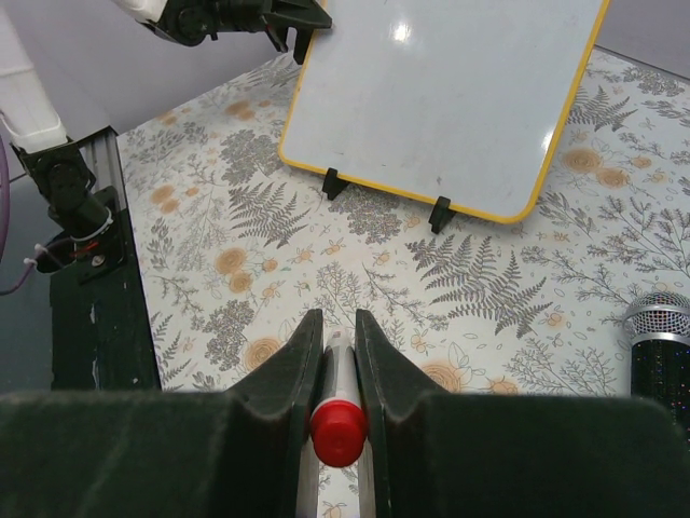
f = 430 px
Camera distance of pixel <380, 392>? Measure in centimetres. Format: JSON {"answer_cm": 8.0}
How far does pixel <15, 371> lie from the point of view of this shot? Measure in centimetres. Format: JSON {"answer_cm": 50.0}
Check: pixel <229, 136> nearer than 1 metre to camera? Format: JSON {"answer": true}
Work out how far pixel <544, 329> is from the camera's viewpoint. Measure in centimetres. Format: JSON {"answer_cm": 36.9}
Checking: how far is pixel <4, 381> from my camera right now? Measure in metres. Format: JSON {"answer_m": 0.495}
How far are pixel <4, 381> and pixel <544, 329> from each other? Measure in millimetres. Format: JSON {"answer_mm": 596}
